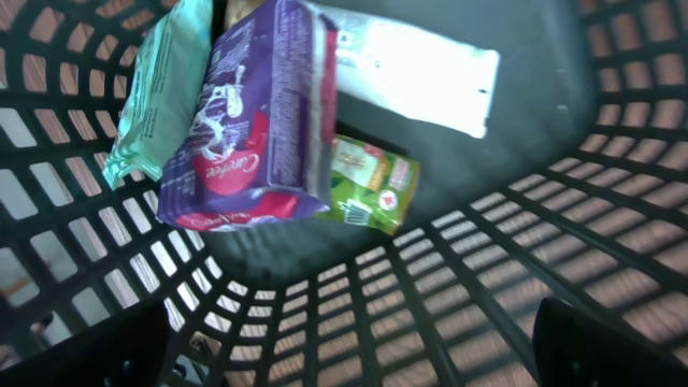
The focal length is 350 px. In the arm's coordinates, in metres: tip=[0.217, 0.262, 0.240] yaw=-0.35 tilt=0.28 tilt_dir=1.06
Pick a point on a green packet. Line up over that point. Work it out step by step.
Green packet: pixel (376, 175)
Where the gripper would land: (333, 197)
Error right in the image ≈ 0.032 m
Error up in the image ≈ 0.017 m
Image right, in the arm's axes = (cos(yaw), sin(yaw)) = (cos(-0.35), sin(-0.35)) = (0.939, -0.343)
Image up, in the arm's axes = (-sin(yaw), cos(yaw)) = (0.343, 0.939)
Move = error right × image right + error up × image up = 0.032 × (0.939, -0.343) + 0.017 × (0.343, 0.939) = (0.036, 0.005) m
Target = tip + move = (0.217, 0.262) + (0.036, 0.005) = (0.253, 0.267) m
Distance to move = √(0.036² + 0.005²) = 0.036 m
Lined up to begin with (within 0.02 m)? 0.036 ≥ 0.02, so no
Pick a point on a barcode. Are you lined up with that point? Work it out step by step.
Barcode: pixel (357, 213)
Where the gripper would land: (333, 197)
Error right in the image ≈ 0.019 m
Error up in the image ≈ -0.013 m
Image right, in the arm's axes = (cos(yaw), sin(yaw)) = (cos(-0.35), sin(-0.35)) = (0.939, -0.343)
Image up, in the arm's axes = (-sin(yaw), cos(yaw)) = (0.343, 0.939)
Move = error right × image right + error up × image up = 0.019 × (0.939, -0.343) + (-0.013) × (0.343, 0.939) = (0.013, -0.019) m
Target = tip + move = (0.217, 0.262) + (0.013, -0.019) = (0.230, 0.243) m
Distance to move = √(0.013² + (-0.019)²) = 0.023 m
Lined up (within 0.02 m)? 0.023 ≥ 0.02, so no
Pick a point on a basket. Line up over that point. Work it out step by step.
Basket: pixel (402, 311)
Where the gripper would land: (333, 197)
Error right in the image ≈ 0.045 m
Error up in the image ≈ -0.065 m
Image right, in the arm's axes = (cos(yaw), sin(yaw)) = (cos(-0.35), sin(-0.35)) = (0.939, -0.343)
Image up, in the arm's axes = (-sin(yaw), cos(yaw)) = (0.343, 0.939)
Move = error right × image right + error up × image up = 0.045 × (0.939, -0.343) + (-0.065) × (0.343, 0.939) = (0.020, -0.076) m
Target = tip + move = (0.217, 0.262) + (0.020, -0.076) = (0.237, 0.186) m
Distance to move = √(0.020² + (-0.076)²) = 0.079 m
Lined up to begin with (within 0.02 m)? 0.079 ≥ 0.02, so no
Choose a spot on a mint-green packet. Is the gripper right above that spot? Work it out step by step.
Mint-green packet: pixel (156, 119)
Where the gripper would land: (333, 197)
Error right in the image ≈ -0.100 m
Error up in the image ≈ 0.055 m
Image right, in the arm's axes = (cos(yaw), sin(yaw)) = (cos(-0.35), sin(-0.35)) = (0.939, -0.343)
Image up, in the arm's axes = (-sin(yaw), cos(yaw)) = (0.343, 0.939)
Move = error right × image right + error up × image up = -0.100 × (0.939, -0.343) + 0.055 × (0.343, 0.939) = (-0.075, 0.086) m
Target = tip + move = (0.217, 0.262) + (-0.075, 0.086) = (0.142, 0.348) m
Distance to move = √((-0.075)² + 0.086²) = 0.114 m
Lined up (within 0.02 m)? 0.114 ≥ 0.02, so no
